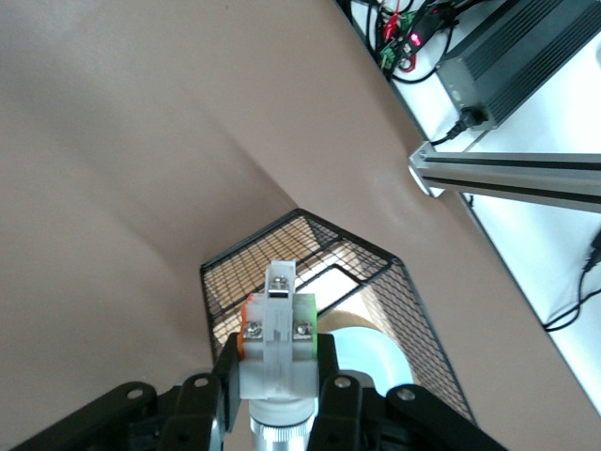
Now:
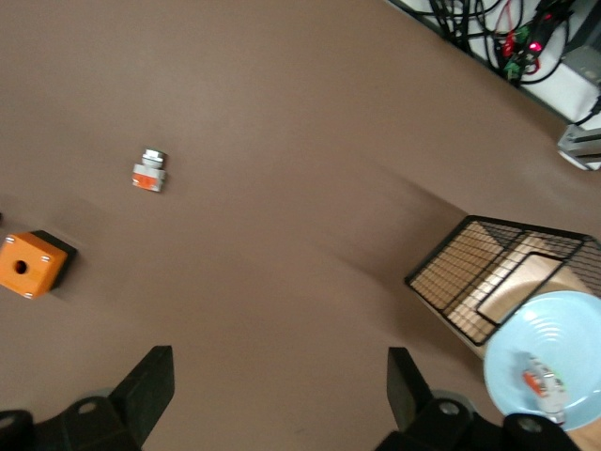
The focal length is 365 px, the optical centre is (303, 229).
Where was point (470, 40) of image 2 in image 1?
[353, 3]
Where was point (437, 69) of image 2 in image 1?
[307, 18]
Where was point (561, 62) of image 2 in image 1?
[434, 71]
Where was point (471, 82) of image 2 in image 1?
[342, 52]
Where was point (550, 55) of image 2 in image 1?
[427, 59]
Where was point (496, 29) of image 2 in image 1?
[383, 3]
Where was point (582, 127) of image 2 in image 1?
[436, 148]
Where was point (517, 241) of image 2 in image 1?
[329, 248]
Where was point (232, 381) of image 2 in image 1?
out of view
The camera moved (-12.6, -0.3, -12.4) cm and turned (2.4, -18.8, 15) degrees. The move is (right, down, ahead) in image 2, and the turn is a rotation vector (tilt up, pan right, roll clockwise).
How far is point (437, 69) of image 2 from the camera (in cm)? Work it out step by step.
In image 1: (307, 18)
Lens distortion: small
Corrected for the turn = (307, 18) rotated by (-2.4, 18.8, -15) degrees = (373, 22)
Parallax in x = 373 - 437 = -64 px
Pixels from centre = 373 - 303 = 70 px
Depth = (focal length * move right - pixels from centre * move ahead) / parallax = (365 * (-12.6) - 70 * (-12.4)) / (-64) = (-4599 - (-868)) / (-64) = -3731 / (-64) = 58.3 cm
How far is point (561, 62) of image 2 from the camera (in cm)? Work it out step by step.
In image 1: (434, 71)
Lens distortion: small
Corrected for the turn = (434, 71) rotated by (-2.4, 18.8, -15) degrees = (532, 14)
Parallax in y = 14 - 62 = -48 px
Pixels from centre = 14 - 229 = -215 px
Depth = (focal length * move down - pixels from centre * move ahead) / parallax = (365 * (-0.3) - (-215) * (-12.4)) / (-48) = (-109.5 - 2666) / (-48) = -2775.5 / (-48) = 57.8 cm
